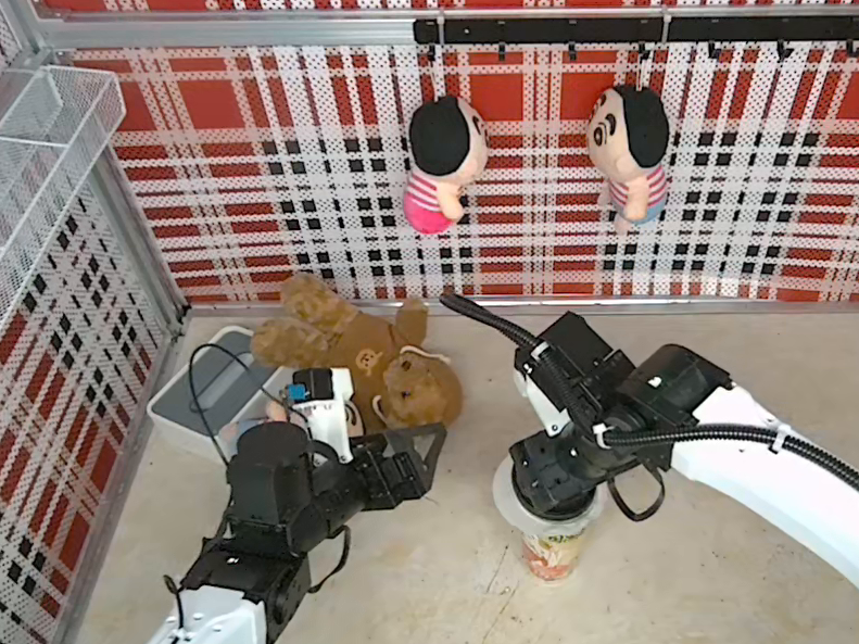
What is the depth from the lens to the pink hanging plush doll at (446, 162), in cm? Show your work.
Opposite edges: (446, 93), (446, 232)
Actual size ≈ 16.7 cm
Size in the image = 232 - 93 = 139 px
Focal length ≈ 800 px
Distance = focal length * actual size / size in the image = 800 * 16.7 / 139 = 96.1 cm
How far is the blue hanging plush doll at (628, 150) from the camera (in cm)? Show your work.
Opposite edges: (628, 84), (628, 217)
Actual size ≈ 15.7 cm
Size in the image = 217 - 84 = 133 px
Distance = focal length * actual size / size in the image = 800 * 15.7 / 133 = 94.4 cm
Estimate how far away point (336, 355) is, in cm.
108.3
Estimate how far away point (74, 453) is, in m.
1.016
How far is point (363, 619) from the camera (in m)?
0.913
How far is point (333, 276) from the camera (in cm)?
125.8
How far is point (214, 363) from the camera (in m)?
1.103
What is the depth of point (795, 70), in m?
0.989
